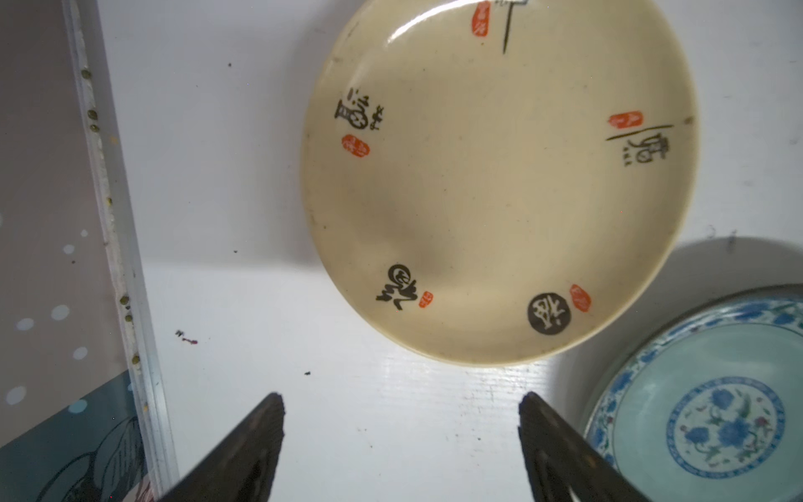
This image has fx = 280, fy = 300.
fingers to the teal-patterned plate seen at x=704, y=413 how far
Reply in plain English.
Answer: roughly 15.7 centimetres
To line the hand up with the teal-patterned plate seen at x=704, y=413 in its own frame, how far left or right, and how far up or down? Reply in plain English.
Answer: You'd move 14.9 centimetres right and 4.2 centimetres down.
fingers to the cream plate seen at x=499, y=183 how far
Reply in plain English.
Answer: roughly 9.6 centimetres
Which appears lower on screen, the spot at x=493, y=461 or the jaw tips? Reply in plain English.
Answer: The spot at x=493, y=461 is lower in the 2D image.
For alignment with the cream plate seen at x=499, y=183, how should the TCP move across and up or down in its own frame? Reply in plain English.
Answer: It's 4.7 centimetres right and 5.4 centimetres up in the gripper's frame.
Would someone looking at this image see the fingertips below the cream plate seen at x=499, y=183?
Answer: Yes.
